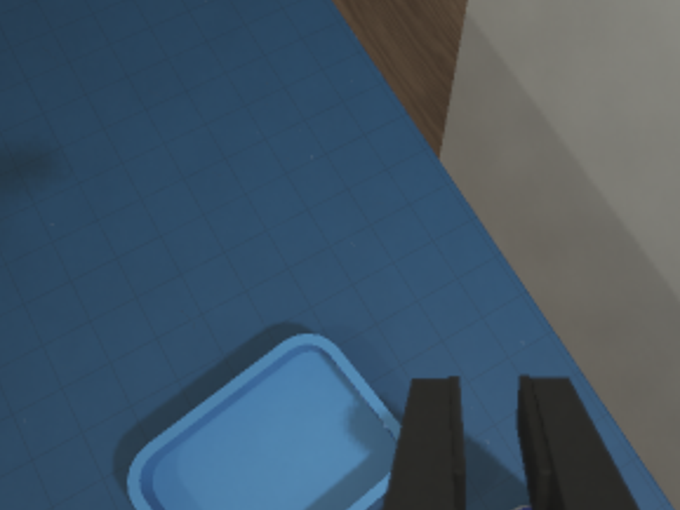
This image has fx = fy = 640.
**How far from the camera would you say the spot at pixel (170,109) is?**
543mm.

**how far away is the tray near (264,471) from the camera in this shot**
436mm.

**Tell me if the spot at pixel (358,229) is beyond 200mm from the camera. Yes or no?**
Yes.

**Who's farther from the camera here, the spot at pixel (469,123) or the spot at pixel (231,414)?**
The spot at pixel (469,123).

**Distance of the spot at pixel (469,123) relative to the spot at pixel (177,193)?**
739mm.

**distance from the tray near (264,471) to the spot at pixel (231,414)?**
45mm.

